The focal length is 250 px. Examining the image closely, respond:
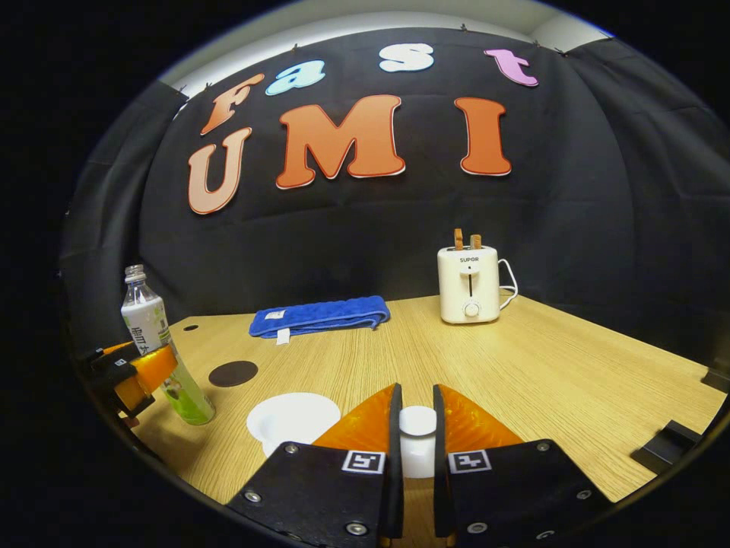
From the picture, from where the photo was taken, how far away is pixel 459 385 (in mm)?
250

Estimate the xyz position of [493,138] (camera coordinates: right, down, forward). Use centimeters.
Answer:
(36.2, -48.0, 55.8)

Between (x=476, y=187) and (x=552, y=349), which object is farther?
(x=476, y=187)

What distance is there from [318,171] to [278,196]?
0.144 metres

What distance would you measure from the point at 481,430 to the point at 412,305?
59.1 cm

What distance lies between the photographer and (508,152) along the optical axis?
56.1 centimetres

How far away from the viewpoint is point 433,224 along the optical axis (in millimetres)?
650

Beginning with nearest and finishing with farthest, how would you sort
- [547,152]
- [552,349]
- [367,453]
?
1. [367,453]
2. [552,349]
3. [547,152]

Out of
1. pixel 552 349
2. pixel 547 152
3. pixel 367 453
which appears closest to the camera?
pixel 367 453

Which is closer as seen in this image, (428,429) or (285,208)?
(428,429)

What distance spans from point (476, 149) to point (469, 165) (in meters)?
0.068

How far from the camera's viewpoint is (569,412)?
134mm

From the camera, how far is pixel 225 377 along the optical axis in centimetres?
32.3

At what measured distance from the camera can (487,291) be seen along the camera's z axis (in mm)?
431

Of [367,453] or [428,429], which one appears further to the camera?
[428,429]

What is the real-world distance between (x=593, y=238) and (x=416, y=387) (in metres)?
0.709

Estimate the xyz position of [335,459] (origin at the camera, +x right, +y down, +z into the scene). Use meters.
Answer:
(-0.016, 0.075, 0.064)

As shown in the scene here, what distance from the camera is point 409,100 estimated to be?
0.563 metres

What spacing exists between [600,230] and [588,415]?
0.671 meters

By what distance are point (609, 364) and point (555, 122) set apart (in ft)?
2.805

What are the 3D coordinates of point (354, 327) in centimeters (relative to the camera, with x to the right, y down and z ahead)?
(-2.6, 13.8, 54.3)

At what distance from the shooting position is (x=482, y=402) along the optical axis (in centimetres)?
20.5

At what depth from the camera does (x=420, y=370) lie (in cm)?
31.1
